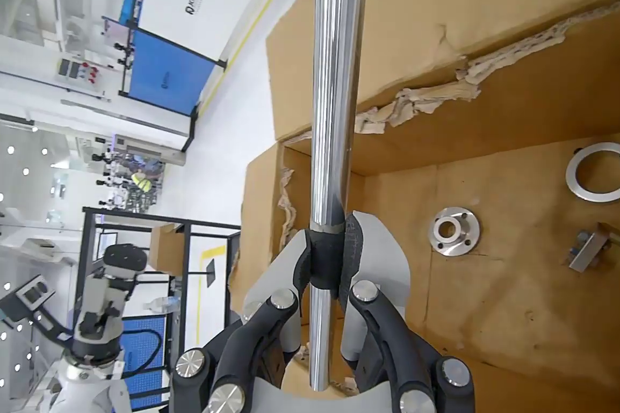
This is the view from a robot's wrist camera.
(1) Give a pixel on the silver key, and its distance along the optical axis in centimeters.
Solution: I can't tell, because I don't see any silver key.
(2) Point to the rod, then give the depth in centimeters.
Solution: (336, 87), 8.3 cm
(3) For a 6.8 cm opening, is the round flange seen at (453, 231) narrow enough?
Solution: Yes.
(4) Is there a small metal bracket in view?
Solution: Yes.
